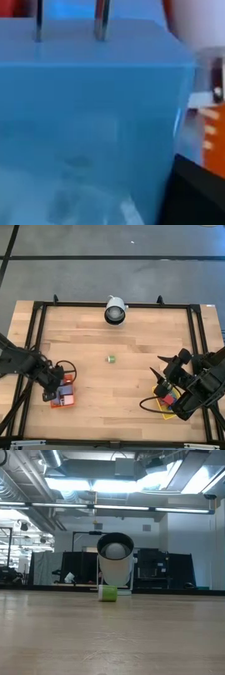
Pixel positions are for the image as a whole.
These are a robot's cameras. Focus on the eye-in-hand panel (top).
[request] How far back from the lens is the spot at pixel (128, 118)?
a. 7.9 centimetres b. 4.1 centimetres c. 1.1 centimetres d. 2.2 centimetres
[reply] a.
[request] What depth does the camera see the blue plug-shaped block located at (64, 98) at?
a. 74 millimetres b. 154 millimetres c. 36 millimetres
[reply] a.
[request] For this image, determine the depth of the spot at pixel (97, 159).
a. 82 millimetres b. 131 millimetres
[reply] a.
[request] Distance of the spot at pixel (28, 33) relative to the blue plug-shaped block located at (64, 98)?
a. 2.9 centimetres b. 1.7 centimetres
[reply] b.
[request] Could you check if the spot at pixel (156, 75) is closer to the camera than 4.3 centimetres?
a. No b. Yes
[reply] a.
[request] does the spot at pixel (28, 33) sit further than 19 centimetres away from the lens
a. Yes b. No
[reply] b.
